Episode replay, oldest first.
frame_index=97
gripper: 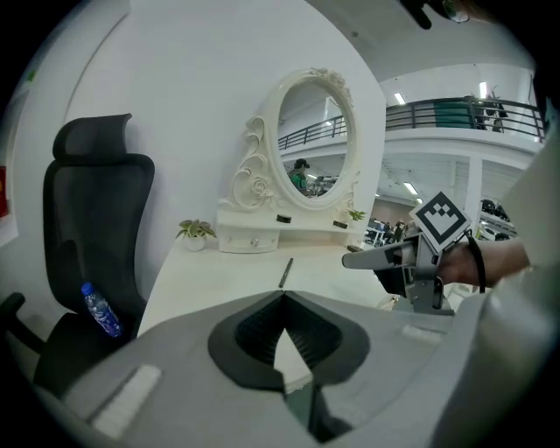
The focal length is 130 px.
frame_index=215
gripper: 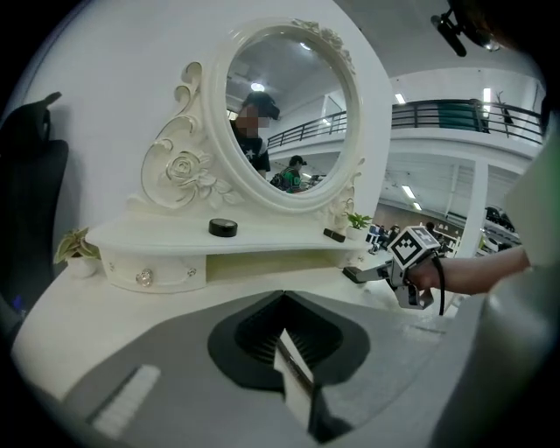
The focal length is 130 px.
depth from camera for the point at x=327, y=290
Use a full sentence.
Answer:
The point at x=327, y=290 has a depth from the camera of 28.1 cm.
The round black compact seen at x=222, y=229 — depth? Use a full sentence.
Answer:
In this image, the depth of the round black compact seen at x=222, y=229 is roughly 20.3 cm.
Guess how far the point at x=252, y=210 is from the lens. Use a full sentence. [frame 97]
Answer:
The point at x=252, y=210 is at a depth of 44.9 cm.
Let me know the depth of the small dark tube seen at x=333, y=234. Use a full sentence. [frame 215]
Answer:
The distance from the camera to the small dark tube seen at x=333, y=234 comes out to 37.9 cm.
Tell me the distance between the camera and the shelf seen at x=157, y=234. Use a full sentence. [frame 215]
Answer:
Measured from the camera, the shelf seen at x=157, y=234 is 14.5 cm away.
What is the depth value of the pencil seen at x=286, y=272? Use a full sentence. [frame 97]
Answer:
Judging by eye, the pencil seen at x=286, y=272 is 30.7 cm from the camera.
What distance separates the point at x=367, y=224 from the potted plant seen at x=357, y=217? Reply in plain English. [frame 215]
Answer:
Straight-line distance, the point at x=367, y=224 to the potted plant seen at x=357, y=217: 5.3 cm.
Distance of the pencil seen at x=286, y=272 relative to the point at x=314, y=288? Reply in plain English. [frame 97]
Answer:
Straight-line distance, the point at x=314, y=288 to the pencil seen at x=286, y=272: 7.5 cm.
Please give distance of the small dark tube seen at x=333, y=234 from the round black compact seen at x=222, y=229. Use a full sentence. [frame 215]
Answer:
The distance from the small dark tube seen at x=333, y=234 to the round black compact seen at x=222, y=229 is 30.8 cm.
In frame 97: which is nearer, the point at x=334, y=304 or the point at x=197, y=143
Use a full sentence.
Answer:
The point at x=334, y=304 and the point at x=197, y=143 differ in depth, and the closer of them is the point at x=334, y=304.
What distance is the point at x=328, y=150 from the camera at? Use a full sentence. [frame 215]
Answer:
The camera depth at the point at x=328, y=150 is 317.6 cm.
